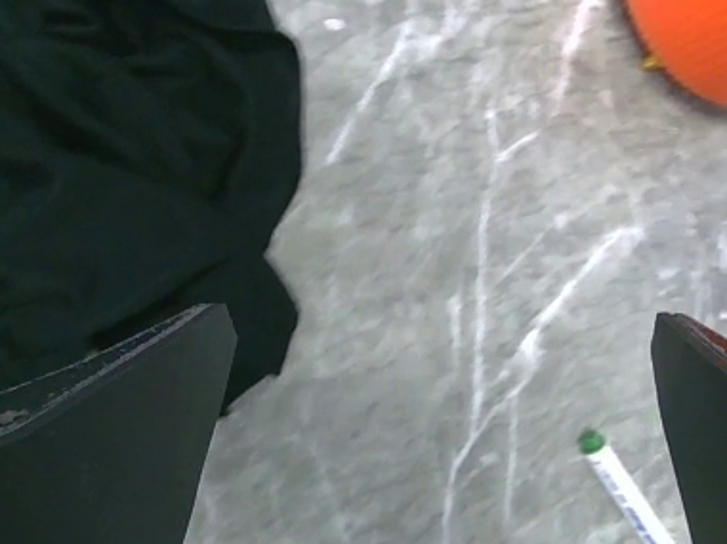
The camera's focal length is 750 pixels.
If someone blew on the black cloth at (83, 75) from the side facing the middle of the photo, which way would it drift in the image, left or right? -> Left.
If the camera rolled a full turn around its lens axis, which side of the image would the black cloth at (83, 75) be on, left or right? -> Left.
